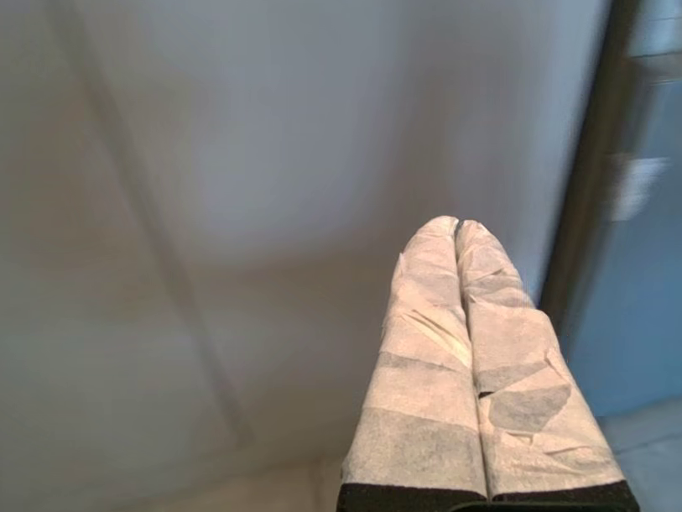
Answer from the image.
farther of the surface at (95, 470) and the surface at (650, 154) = surface at (95, 470)
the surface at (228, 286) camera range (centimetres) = 73
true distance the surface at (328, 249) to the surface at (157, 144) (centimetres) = 24
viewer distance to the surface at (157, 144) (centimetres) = 57
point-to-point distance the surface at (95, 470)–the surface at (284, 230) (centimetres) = 57
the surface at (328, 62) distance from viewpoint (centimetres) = 55
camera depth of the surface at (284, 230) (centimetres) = 68
